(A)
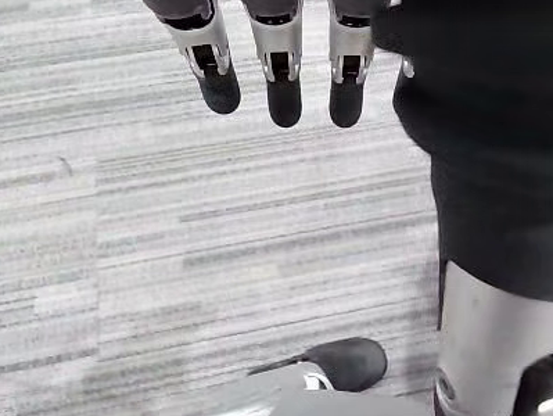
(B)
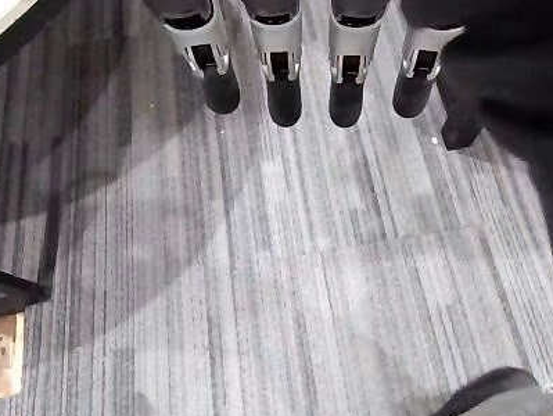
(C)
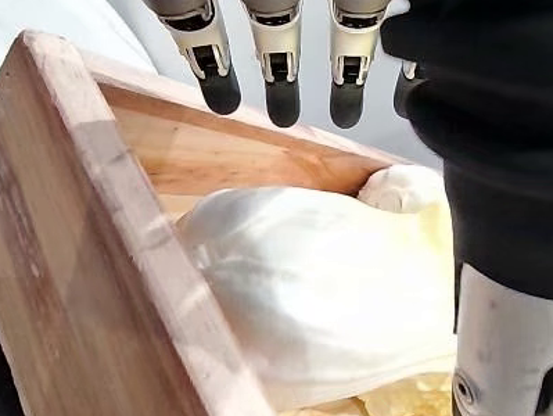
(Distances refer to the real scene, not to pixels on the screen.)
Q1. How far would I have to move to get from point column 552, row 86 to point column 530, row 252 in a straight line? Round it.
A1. about 3 centimetres

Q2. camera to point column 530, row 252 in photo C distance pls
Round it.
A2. about 6 centimetres

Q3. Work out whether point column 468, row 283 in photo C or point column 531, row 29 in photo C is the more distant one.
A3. point column 468, row 283 in photo C

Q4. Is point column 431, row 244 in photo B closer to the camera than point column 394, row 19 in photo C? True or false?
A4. false

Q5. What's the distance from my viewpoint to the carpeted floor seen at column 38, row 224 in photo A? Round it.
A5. about 63 centimetres

